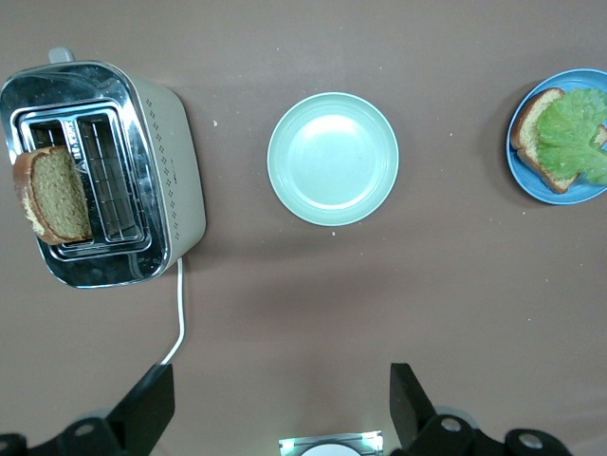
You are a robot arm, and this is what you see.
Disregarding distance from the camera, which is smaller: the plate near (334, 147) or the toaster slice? the toaster slice
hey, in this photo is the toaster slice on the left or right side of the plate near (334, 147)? left
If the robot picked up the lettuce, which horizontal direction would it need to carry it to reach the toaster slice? left
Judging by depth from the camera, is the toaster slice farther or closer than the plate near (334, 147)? closer
